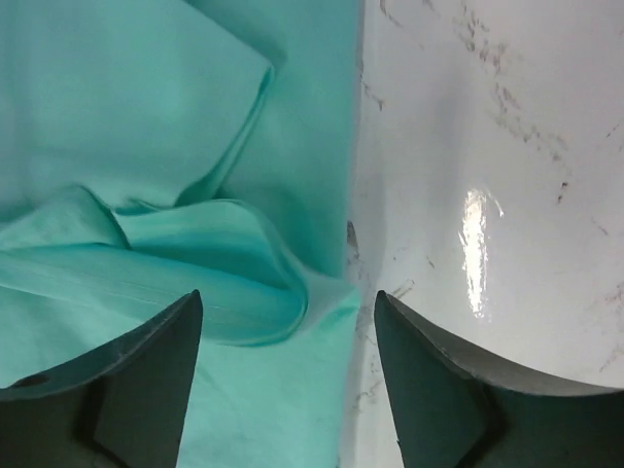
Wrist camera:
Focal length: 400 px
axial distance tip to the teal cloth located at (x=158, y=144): 10.1 centimeters
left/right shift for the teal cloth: left 6.9 centimeters
